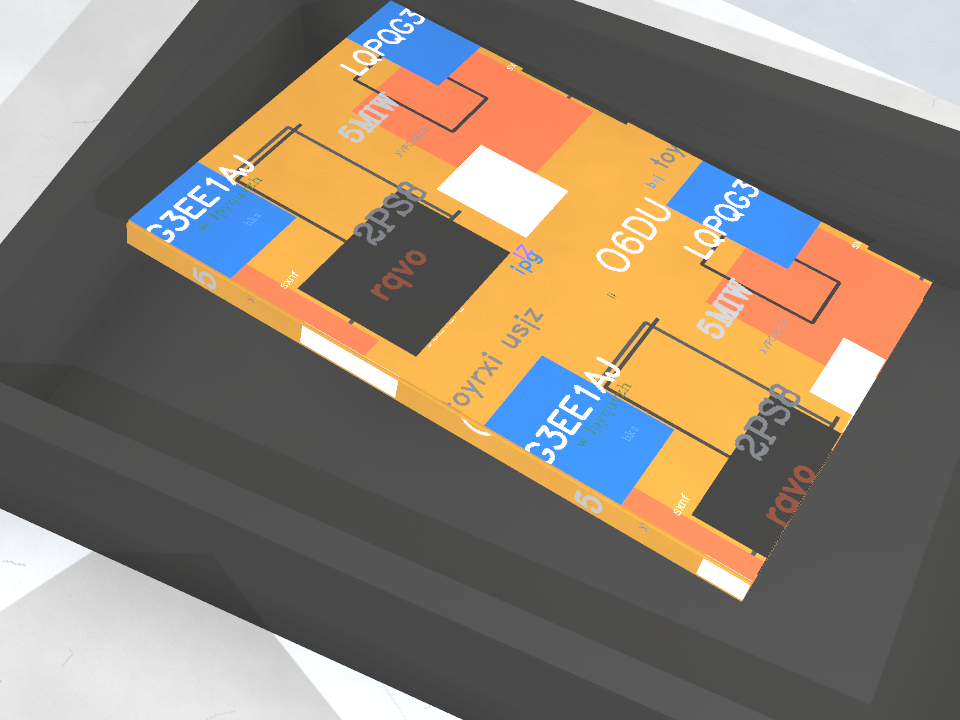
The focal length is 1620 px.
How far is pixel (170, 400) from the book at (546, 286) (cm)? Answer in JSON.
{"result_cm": 15.9}

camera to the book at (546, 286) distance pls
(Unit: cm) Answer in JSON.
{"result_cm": 55.3}

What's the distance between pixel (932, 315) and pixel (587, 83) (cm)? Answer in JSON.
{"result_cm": 16.6}

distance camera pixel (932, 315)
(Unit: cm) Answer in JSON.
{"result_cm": 64.4}

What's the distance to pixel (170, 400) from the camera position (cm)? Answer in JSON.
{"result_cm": 61.6}

